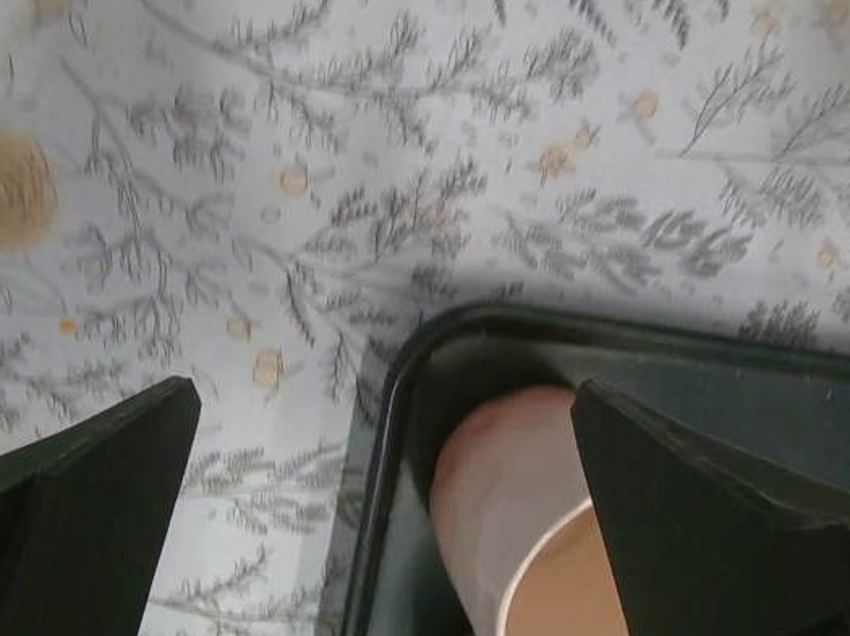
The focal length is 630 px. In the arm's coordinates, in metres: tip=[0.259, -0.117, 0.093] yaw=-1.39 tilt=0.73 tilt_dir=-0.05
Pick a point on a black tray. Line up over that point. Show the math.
Black tray: pixel (828, 416)
Where the gripper would land: (340, 324)
Offset right in the image ≈ 0.217 m
Offset up in the image ≈ -0.048 m
Image right, in the arm's axes = (cos(yaw), sin(yaw)) = (cos(-1.39), sin(-1.39)) = (0.180, -0.984)
Image up, in the arm's axes = (-sin(yaw), cos(yaw)) = (0.984, 0.180)
Move = offset right × image right + offset up × image up = 0.217 × (0.180, -0.984) + (-0.048) × (0.984, 0.180) = (-0.008, -0.222) m
Target = tip + move = (0.259, -0.117) + (-0.008, -0.222) = (0.251, -0.339) m
Distance to move = √((-0.008)² + (-0.222)²) = 0.222 m
Lined up already (within 0.02 m)? 0.222 ≥ 0.02, so no
